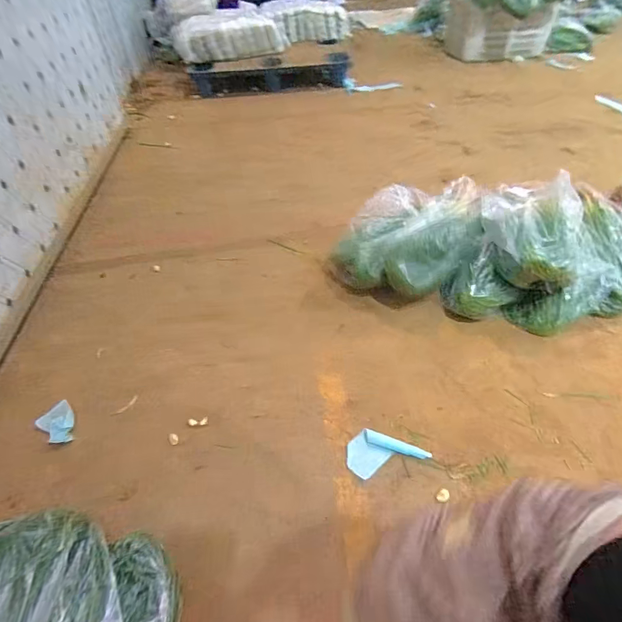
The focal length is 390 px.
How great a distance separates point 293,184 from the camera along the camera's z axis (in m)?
1.632

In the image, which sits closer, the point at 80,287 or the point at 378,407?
the point at 378,407

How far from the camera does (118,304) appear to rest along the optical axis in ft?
3.591

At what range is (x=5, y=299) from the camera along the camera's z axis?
0.956 metres

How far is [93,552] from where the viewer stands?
0.562 metres

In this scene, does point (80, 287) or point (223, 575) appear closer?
point (223, 575)

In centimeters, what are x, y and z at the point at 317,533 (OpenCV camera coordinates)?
(1.1, 38.2, 67.5)

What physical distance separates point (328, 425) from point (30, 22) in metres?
1.444

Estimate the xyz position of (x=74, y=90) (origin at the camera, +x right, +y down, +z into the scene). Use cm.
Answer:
(-83.1, -77.7, 138.7)

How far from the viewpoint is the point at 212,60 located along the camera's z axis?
2.296 m

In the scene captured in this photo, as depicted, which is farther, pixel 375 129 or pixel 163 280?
pixel 375 129

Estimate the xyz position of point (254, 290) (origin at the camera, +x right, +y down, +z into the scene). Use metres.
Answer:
(-0.160, -0.059, 1.123)

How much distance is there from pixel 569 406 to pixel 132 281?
3.816 ft

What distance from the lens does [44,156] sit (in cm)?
115.9

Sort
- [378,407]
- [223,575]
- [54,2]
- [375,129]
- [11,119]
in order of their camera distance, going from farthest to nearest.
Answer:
[375,129] → [54,2] → [11,119] → [378,407] → [223,575]

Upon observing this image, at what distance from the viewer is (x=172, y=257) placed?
1.268 metres

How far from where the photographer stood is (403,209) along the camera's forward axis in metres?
1.126

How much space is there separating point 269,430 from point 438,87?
7.505 feet

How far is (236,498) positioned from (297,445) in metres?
0.146

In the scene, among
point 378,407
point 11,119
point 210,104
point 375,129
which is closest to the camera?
point 378,407

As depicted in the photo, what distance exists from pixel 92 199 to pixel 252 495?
4.172ft

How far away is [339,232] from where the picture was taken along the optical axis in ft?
4.146

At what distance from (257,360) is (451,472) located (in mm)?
471
